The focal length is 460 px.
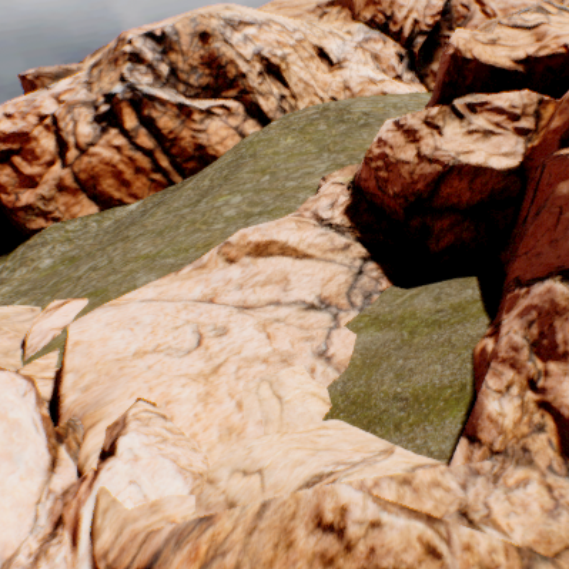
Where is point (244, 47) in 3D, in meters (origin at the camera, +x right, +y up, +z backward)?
(-3.48, 21.26, -39.34)

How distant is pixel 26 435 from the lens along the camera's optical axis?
8.40 m

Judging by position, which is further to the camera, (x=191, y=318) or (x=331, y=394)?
(x=191, y=318)

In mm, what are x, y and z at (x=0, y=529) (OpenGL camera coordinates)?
(-4161, -3588, -7883)

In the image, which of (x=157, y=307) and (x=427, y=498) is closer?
(x=427, y=498)

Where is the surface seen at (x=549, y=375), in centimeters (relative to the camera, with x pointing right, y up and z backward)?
(363, -123, -600)

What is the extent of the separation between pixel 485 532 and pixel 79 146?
41.1m

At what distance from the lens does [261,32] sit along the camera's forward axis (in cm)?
4093

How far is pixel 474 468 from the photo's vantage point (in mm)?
5702

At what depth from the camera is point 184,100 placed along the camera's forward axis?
3821 centimetres

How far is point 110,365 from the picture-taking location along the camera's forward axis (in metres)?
11.1

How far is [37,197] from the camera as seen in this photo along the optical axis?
39722mm

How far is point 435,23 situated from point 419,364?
54.3 m

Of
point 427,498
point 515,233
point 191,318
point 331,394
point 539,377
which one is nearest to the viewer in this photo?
point 427,498

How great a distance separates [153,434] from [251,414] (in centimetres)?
184

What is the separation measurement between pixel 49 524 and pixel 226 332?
541 cm

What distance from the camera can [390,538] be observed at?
15.1ft

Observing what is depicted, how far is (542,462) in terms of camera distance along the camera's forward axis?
5357mm

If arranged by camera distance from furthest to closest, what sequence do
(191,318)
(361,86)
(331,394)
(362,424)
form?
(361,86) → (191,318) → (331,394) → (362,424)

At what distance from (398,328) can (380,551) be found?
22.1 feet

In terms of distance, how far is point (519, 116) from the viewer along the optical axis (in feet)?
38.3

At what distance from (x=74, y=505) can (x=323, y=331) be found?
6.22 m

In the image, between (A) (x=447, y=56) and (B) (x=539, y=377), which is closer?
(B) (x=539, y=377)
